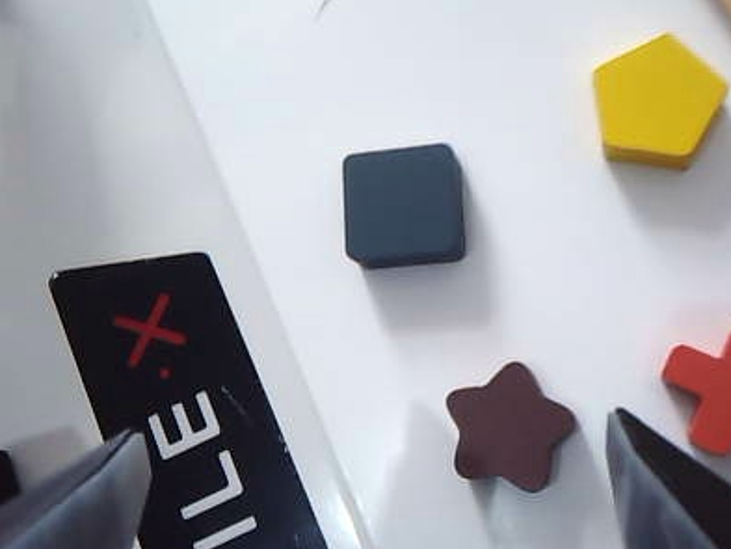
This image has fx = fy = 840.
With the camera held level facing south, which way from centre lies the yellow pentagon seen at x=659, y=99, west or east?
west
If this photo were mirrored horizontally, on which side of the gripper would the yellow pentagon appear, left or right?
left
